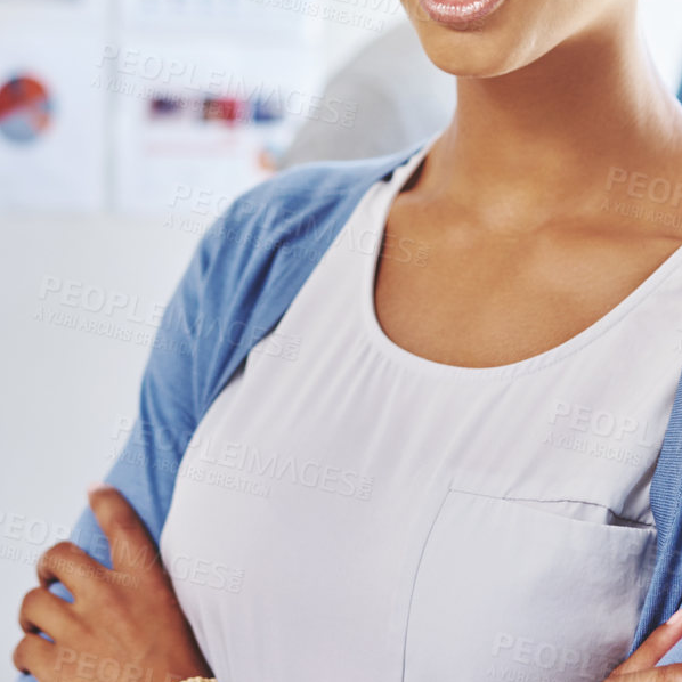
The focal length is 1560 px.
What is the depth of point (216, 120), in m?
2.494
